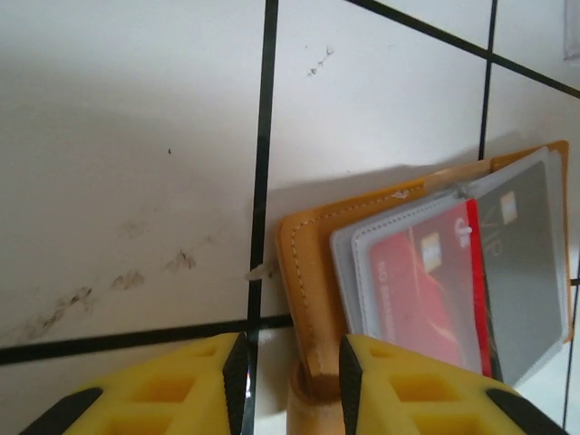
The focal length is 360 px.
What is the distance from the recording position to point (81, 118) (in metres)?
0.077

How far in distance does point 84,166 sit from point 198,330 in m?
0.049

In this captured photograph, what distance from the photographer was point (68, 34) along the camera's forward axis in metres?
0.075

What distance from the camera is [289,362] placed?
0.109m

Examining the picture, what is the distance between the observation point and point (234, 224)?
0.318 feet

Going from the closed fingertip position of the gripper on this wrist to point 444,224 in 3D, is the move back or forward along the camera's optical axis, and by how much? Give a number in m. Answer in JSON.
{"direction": "forward", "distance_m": 0.022}

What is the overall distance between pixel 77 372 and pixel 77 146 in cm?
5.1

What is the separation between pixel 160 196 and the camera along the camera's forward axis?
87 millimetres

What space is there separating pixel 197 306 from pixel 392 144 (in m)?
0.083

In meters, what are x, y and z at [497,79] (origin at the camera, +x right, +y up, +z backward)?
(0.089, 0.059, -0.150)

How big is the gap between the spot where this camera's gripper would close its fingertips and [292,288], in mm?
16

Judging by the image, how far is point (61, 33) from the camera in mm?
74

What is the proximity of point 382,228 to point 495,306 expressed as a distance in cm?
7.1

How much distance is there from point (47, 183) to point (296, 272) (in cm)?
6.1

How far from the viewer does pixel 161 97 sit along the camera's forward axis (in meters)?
0.085

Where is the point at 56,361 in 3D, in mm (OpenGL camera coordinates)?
(-51, -31, -79)

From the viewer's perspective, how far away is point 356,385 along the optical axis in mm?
72

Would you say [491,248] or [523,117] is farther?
[523,117]

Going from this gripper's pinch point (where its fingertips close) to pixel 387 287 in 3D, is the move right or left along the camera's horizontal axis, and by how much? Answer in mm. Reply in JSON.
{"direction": "right", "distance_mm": 27}

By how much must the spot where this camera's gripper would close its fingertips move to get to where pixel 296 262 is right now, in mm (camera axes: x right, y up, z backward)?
(1, 23, -2)

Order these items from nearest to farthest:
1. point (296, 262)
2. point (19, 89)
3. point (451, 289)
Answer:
point (19, 89), point (296, 262), point (451, 289)

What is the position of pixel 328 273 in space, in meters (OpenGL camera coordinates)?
(0.011, -0.015, -0.100)

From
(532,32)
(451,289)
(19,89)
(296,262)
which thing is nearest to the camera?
(19,89)

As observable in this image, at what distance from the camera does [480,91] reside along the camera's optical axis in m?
0.145

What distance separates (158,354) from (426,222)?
0.280ft

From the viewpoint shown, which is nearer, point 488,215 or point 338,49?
point 338,49

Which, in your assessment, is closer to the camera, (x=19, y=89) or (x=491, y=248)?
(x=19, y=89)
